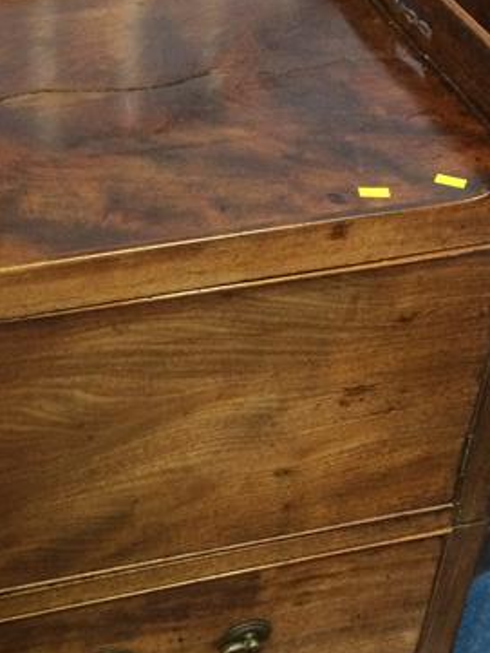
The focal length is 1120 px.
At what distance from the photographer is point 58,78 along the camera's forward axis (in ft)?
2.69

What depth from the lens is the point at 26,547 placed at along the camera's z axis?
756 millimetres

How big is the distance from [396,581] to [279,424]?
0.22 meters

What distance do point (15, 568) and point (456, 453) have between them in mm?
334

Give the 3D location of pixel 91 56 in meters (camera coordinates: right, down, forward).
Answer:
(-0.12, -0.20, 0.85)

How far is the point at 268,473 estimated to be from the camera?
79cm

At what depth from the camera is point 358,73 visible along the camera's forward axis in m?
0.84

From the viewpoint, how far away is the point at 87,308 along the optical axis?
0.66 meters

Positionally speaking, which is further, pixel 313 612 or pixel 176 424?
pixel 313 612

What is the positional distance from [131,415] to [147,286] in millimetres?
102

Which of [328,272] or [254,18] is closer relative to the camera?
[328,272]

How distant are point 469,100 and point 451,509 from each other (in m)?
0.31

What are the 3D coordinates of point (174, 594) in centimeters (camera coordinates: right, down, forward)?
(-5, 20, 84)

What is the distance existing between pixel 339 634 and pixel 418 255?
0.37m

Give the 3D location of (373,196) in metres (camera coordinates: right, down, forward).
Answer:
(0.08, -0.08, 0.71)

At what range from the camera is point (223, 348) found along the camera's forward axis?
2.36ft

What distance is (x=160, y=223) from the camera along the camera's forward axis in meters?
0.67

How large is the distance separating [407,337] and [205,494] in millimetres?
177

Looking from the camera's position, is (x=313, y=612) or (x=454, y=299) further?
(x=313, y=612)

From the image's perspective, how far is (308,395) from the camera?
77 cm

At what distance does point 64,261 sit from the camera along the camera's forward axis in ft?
2.07
